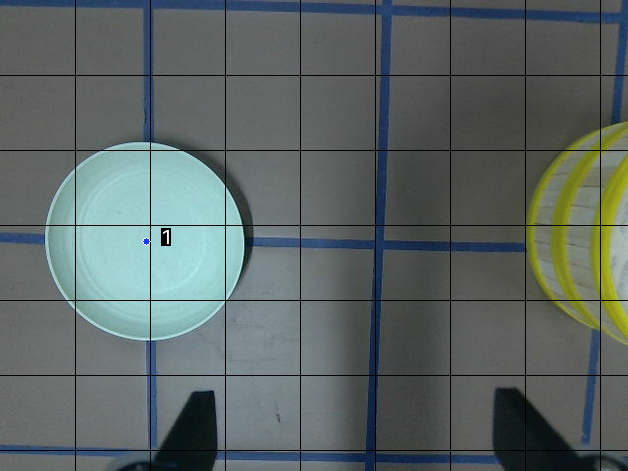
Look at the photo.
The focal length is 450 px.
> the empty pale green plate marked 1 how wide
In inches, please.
7.9 inches.
